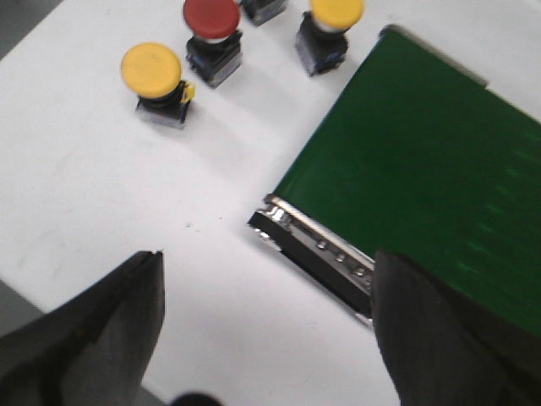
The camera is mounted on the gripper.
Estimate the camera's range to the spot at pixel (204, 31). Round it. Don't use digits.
Twenty-seven centimetres.

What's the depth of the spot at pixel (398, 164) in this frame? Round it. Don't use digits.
Twenty-seven centimetres.

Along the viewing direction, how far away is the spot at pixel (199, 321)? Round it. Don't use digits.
Thirty centimetres.

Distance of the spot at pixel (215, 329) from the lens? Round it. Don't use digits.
Thirty centimetres.

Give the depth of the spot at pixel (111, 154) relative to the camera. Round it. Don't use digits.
Thirty-two centimetres.

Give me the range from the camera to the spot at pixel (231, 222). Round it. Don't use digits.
Thirty-two centimetres.

